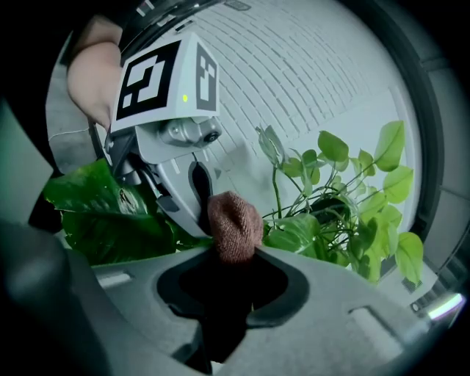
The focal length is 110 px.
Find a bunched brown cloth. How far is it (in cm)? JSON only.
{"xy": [233, 228], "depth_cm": 6.9}
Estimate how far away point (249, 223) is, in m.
0.070
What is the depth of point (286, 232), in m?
0.133
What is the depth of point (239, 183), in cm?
61.7
